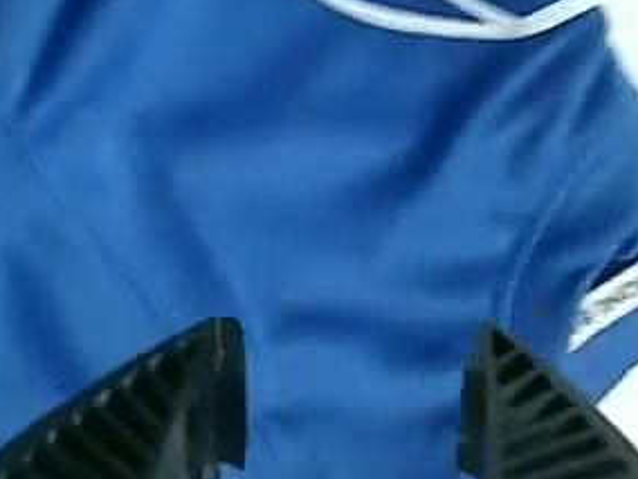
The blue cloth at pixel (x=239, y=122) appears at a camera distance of 0.220m.
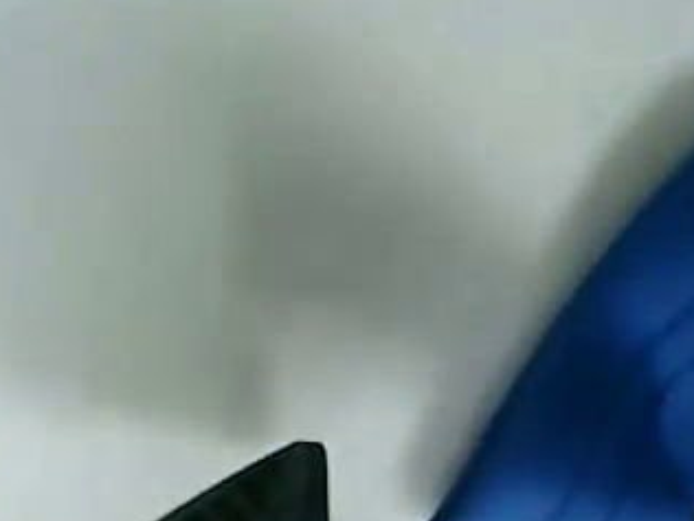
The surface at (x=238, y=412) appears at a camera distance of 0.123m.
